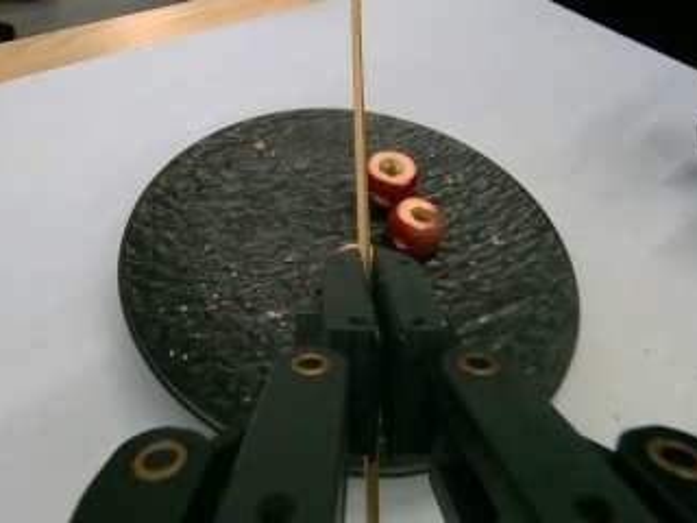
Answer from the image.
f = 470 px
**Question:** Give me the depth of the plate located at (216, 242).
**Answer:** approx. 22.0 centimetres

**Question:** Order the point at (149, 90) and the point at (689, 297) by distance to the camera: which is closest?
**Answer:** the point at (689, 297)

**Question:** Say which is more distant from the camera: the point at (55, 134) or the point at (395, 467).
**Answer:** the point at (55, 134)

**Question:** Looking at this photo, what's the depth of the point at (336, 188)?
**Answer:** approx. 25.9 centimetres

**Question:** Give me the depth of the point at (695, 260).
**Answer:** approx. 28.2 centimetres

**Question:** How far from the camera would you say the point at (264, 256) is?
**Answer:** approx. 22.3 centimetres

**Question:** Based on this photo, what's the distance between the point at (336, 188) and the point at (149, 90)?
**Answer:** approx. 15.8 centimetres

